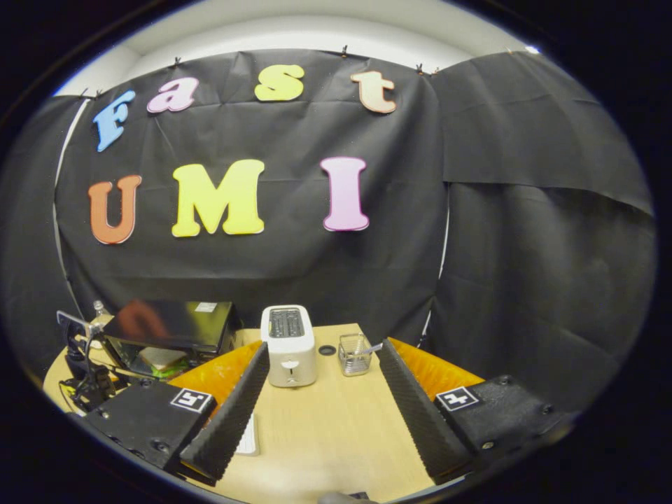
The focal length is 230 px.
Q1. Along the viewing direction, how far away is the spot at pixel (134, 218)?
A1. 61 cm

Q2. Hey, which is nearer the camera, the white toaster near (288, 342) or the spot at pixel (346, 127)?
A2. The white toaster near (288, 342)

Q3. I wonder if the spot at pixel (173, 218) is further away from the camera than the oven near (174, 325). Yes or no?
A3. Yes

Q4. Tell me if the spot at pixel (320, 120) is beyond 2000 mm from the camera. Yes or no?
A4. No

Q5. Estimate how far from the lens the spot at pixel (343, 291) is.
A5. 85 cm

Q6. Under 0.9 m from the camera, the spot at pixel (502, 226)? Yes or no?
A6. Yes

